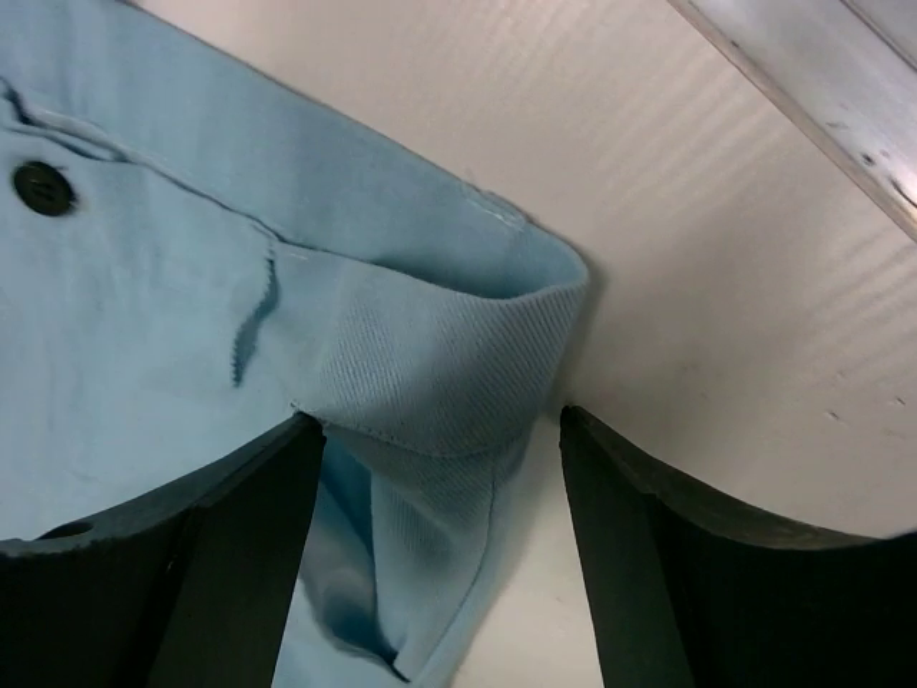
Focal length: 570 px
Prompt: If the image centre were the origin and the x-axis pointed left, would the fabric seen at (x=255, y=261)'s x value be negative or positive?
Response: positive

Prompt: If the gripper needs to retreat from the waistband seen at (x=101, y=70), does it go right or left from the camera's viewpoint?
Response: right

